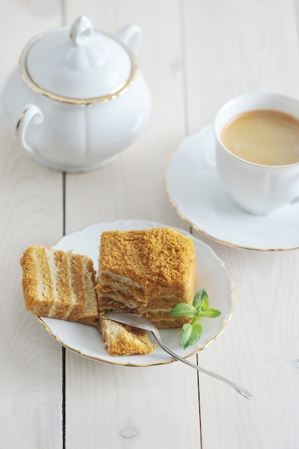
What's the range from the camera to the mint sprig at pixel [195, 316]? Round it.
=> It's roughly 73 centimetres from the lens.
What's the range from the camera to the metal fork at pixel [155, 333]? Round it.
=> It's roughly 73 centimetres from the lens.
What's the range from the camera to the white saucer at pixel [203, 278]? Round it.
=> It's roughly 77 centimetres from the lens.
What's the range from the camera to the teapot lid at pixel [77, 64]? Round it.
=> It's roughly 81 centimetres from the lens.
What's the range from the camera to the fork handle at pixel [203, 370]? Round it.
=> It's roughly 71 centimetres from the lens.
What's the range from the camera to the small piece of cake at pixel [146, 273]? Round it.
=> It's roughly 72 centimetres from the lens.
